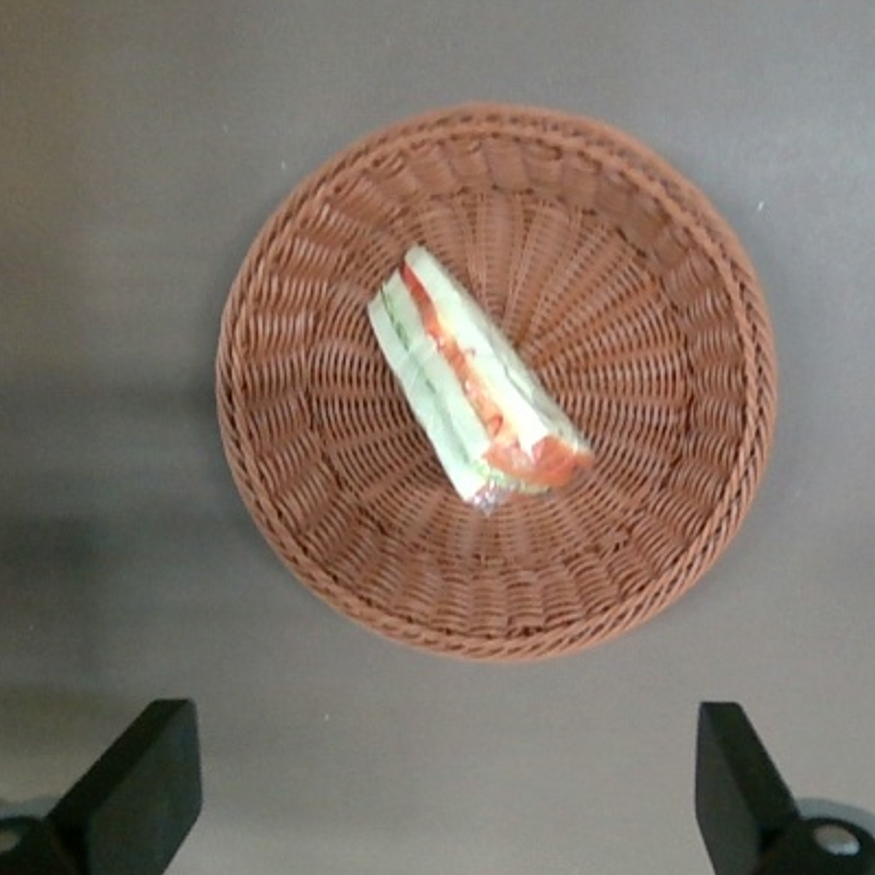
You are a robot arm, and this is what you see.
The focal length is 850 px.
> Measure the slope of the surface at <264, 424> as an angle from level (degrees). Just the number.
53
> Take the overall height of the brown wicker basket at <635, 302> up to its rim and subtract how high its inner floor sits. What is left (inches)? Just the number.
2
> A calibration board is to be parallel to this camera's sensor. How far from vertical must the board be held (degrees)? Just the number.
76
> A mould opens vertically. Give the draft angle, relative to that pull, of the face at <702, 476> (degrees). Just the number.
36
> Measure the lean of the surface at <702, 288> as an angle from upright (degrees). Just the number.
32
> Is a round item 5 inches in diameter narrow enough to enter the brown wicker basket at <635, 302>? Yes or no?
yes
